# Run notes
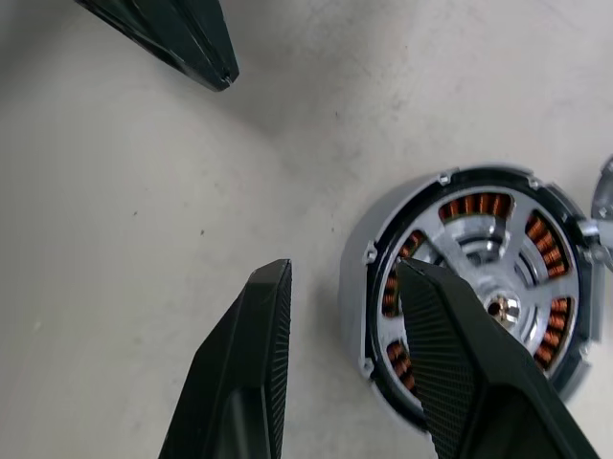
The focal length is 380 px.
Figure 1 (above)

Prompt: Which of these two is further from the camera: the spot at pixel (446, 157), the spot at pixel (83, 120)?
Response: The spot at pixel (446, 157)

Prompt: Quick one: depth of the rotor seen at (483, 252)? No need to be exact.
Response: Roughly 126 mm

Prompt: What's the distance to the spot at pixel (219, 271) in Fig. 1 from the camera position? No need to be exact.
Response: Roughly 128 mm

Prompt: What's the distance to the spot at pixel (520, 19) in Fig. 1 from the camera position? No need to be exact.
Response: Roughly 155 mm

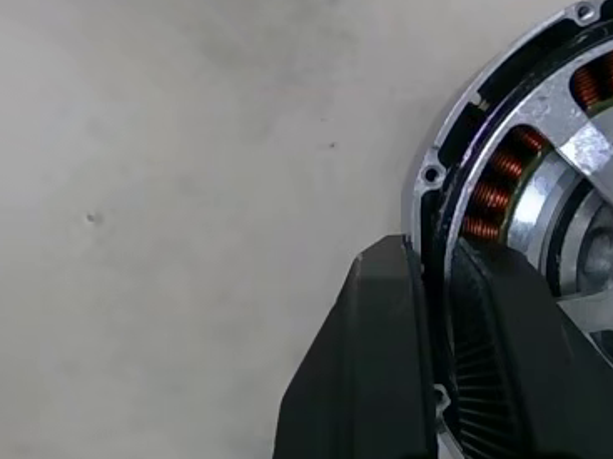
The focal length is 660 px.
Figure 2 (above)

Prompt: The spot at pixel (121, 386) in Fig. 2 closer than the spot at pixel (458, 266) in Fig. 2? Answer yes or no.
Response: No

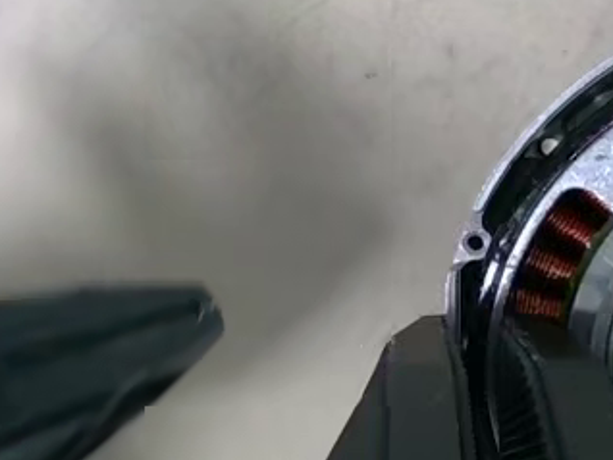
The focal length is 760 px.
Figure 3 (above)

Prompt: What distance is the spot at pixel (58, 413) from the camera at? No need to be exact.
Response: Roughly 101 mm

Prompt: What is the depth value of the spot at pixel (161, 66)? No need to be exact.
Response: Roughly 172 mm

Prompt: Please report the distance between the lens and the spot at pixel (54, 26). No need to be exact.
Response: Roughly 186 mm

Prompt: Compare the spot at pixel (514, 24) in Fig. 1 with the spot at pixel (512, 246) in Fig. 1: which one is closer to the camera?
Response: The spot at pixel (512, 246) in Fig. 1

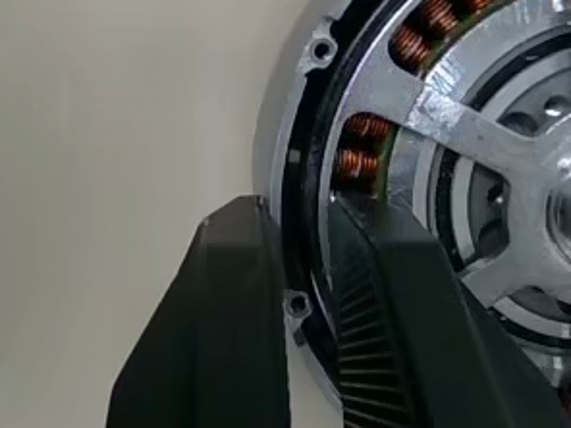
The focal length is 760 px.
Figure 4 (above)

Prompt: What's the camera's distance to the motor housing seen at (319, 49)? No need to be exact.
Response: Roughly 116 mm

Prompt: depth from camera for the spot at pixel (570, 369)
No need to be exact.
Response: Roughly 128 mm

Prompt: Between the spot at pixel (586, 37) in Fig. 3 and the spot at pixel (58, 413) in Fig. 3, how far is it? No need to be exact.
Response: Roughly 107 mm

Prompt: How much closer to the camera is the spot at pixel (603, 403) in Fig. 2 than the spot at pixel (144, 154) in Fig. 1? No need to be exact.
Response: 60 mm

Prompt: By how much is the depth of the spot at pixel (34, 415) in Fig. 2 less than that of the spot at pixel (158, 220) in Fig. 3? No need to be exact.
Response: 45 mm

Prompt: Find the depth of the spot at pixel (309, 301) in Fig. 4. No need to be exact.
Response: Roughly 121 mm

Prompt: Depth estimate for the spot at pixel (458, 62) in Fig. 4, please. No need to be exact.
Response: Roughly 116 mm

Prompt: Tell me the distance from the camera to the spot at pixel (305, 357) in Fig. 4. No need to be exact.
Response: Roughly 123 mm

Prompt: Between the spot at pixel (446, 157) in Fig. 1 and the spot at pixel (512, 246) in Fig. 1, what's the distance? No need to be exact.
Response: Roughly 43 mm

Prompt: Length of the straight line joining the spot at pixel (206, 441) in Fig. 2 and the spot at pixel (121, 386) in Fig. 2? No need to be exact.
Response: Roughly 18 mm

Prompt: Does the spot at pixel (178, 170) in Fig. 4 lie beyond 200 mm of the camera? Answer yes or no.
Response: No

